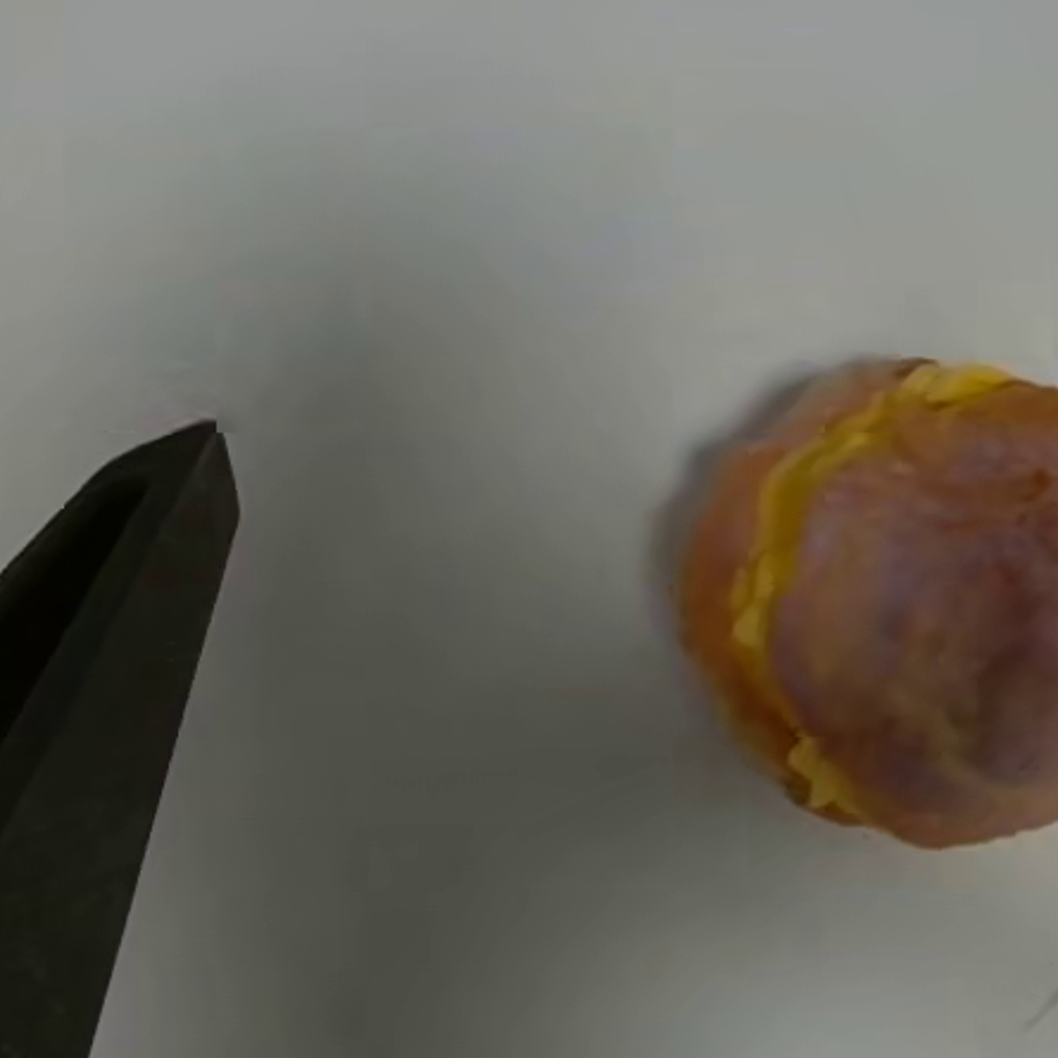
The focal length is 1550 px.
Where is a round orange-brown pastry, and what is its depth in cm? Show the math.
Location: (942, 559)
Edges: (872, 826), (1011, 379)
Span in the image = √((1011 - 872)² + (826 - 379)²) = 468 px
Physical span ≈ 6.7 cm
Depth = focal length · physical span / span in the image = 1550 · 6.7 / 468 = 22.2 cm
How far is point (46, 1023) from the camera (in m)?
0.084
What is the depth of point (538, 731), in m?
0.272
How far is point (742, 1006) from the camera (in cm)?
25.9
